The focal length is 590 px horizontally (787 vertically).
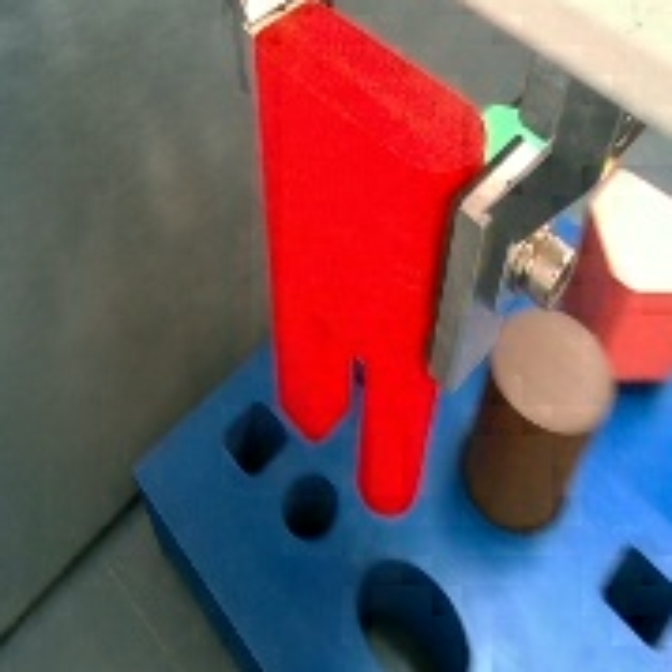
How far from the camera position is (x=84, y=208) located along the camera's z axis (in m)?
0.265

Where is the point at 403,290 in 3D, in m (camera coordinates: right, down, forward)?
(0.014, -0.007, 0.127)

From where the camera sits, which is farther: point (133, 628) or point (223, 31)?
point (223, 31)

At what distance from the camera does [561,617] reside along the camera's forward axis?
0.674ft

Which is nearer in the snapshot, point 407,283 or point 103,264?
point 407,283

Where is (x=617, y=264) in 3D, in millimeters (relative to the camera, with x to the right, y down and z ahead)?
(106, -20, 223)

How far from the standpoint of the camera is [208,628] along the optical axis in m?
0.249

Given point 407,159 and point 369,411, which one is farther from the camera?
point 369,411

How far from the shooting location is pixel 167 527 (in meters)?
0.221

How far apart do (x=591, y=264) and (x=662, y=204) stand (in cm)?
3.5

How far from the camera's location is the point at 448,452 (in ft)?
0.786

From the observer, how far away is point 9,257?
0.247 metres

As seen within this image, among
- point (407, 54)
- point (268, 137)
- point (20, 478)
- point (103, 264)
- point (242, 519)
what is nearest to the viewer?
point (268, 137)

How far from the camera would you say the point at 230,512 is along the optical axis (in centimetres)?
22.3

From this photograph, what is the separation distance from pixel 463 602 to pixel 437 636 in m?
0.026

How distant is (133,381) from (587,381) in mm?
196

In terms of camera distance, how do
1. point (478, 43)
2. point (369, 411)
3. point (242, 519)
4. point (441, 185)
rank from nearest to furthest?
point (441, 185)
point (369, 411)
point (242, 519)
point (478, 43)

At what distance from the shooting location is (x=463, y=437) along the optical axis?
24.3cm

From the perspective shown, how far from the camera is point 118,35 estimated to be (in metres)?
0.278

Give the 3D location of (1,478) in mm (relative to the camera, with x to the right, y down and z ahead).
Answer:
(-140, 45, 241)

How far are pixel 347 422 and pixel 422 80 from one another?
0.465ft

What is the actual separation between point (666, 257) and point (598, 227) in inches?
1.02

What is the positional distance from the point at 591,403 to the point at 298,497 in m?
0.114
